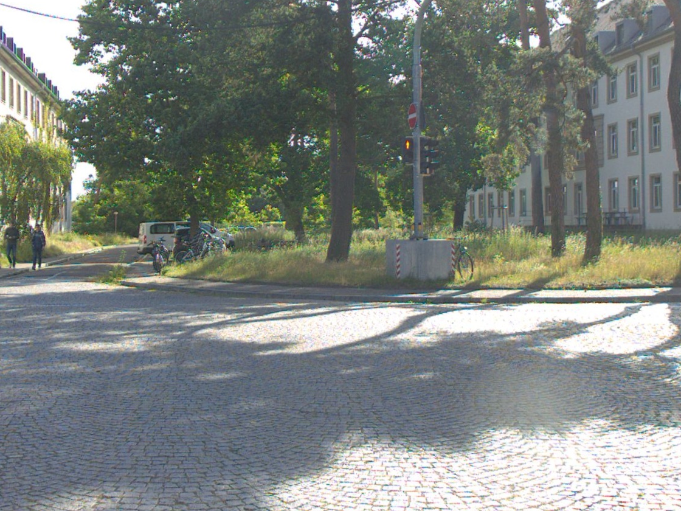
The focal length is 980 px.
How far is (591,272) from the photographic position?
2394 cm

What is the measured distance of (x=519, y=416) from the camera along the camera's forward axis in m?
8.05

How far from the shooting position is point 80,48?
137 feet

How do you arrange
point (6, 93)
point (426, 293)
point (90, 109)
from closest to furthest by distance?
point (426, 293)
point (90, 109)
point (6, 93)

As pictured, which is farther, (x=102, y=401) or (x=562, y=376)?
(x=562, y=376)

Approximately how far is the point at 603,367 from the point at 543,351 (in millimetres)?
1218

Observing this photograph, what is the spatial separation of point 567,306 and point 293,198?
2027 inches

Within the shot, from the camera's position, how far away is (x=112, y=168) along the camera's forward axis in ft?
135

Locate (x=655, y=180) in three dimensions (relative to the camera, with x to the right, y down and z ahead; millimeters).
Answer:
(19314, -4439, 61864)

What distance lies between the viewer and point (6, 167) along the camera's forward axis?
2002 inches

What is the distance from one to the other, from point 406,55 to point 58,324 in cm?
1698

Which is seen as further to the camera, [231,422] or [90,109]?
[90,109]

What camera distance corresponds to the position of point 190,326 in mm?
14874

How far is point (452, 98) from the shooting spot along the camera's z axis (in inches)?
1260

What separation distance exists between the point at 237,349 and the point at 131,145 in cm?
3124

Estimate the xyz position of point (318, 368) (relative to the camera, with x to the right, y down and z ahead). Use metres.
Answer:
(-0.25, 1.17, 10.68)

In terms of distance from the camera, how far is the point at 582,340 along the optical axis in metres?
13.2

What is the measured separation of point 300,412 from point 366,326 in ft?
22.5

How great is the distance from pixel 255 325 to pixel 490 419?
7577 millimetres

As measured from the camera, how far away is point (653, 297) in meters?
21.0

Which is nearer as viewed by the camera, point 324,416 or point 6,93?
point 324,416

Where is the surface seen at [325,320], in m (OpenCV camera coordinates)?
(-0.25, 0.99, 15.82)

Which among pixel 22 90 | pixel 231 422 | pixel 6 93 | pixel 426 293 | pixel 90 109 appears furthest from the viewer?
pixel 22 90
